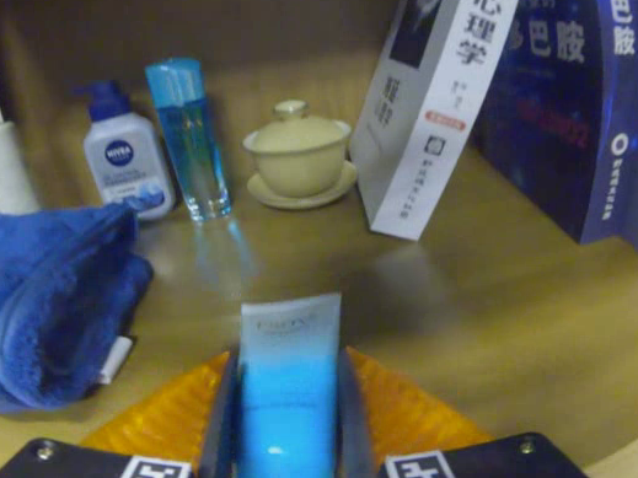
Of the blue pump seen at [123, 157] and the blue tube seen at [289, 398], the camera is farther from the blue pump.
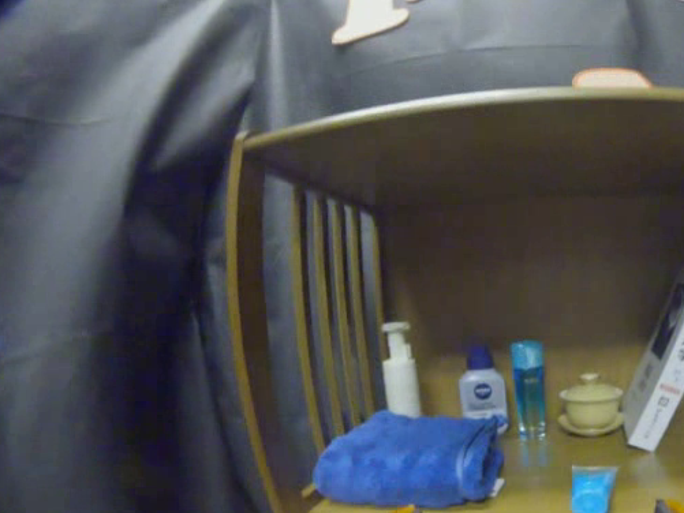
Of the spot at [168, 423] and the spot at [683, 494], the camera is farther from the spot at [168, 423].
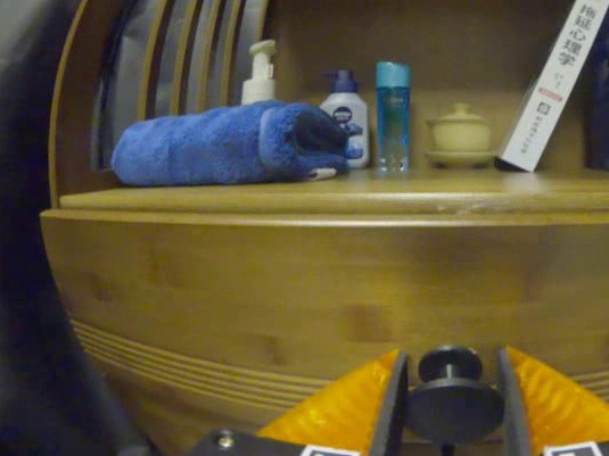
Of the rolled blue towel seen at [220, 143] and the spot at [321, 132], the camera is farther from the spot at [321, 132].
